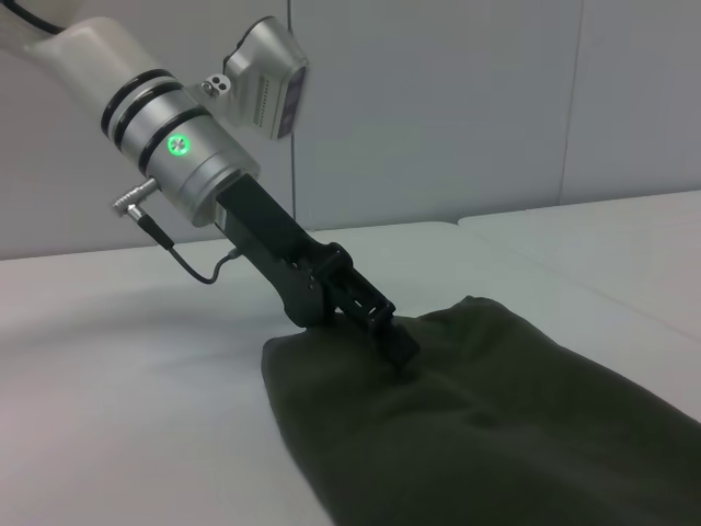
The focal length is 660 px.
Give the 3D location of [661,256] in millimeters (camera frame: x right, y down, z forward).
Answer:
(329, -8, 724)

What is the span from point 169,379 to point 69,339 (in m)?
0.114

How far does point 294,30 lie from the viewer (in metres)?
0.739

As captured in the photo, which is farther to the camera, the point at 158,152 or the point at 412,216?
the point at 412,216

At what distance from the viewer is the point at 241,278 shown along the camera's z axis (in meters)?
0.656

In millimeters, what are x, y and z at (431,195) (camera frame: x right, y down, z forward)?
(97, -90, 872)

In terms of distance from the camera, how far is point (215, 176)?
43.3 centimetres

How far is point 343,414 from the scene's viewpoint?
0.402 m

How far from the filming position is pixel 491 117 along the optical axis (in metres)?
0.865

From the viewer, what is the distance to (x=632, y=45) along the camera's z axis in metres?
0.906

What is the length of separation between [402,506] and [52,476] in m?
0.192

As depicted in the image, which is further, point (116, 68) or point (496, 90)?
point (496, 90)

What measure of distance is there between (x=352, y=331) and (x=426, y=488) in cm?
16.3

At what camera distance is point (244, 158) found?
451 mm

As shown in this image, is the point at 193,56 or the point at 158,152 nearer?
the point at 158,152

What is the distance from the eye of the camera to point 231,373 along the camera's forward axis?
474 millimetres

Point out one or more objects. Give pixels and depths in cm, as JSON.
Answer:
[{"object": "cloth", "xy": [493, 416], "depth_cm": 40.2}]
